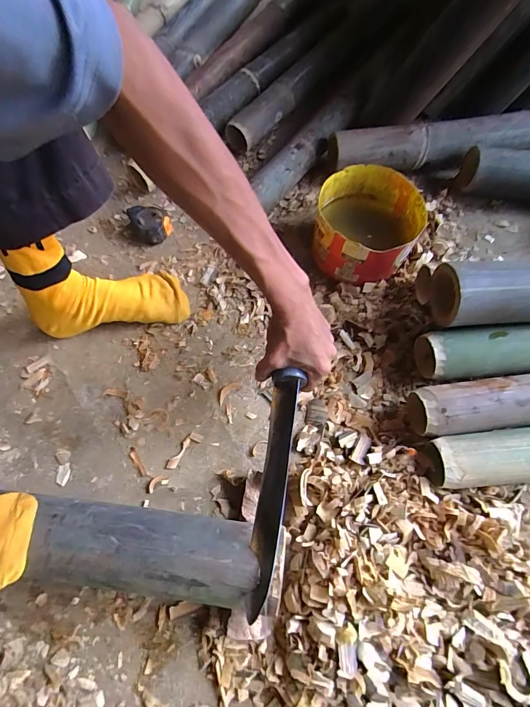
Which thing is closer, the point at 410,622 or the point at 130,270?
the point at 410,622

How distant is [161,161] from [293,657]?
47.4 centimetres

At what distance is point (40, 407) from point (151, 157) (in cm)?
39.4

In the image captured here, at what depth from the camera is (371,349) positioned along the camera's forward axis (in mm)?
514

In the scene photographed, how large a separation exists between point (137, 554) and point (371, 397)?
333mm

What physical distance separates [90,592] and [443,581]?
39.3 cm

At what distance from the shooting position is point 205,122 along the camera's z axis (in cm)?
25.8

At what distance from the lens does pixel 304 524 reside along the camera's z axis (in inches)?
17.13

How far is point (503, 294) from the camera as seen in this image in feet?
1.372

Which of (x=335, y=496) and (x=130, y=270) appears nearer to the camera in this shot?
(x=335, y=496)

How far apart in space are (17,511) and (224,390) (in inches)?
10.28

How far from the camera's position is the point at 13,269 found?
0.426 m

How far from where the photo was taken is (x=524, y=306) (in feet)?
1.395

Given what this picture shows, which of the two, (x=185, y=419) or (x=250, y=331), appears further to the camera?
(x=250, y=331)

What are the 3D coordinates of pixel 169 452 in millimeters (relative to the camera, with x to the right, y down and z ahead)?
(-125, 130, 478)

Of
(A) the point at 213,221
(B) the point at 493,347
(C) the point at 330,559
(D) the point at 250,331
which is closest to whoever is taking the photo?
(A) the point at 213,221

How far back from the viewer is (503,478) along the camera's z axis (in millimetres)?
407

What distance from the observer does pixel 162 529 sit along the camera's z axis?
36.3 centimetres

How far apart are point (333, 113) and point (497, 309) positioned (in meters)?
0.448

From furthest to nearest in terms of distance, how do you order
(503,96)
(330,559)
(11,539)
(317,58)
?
(317,58), (503,96), (330,559), (11,539)

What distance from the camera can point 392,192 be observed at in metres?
0.546

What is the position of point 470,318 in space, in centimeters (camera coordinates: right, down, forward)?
(24.9, -4.3, 44.3)

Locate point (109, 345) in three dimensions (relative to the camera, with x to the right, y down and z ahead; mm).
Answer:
(-230, -12, 542)
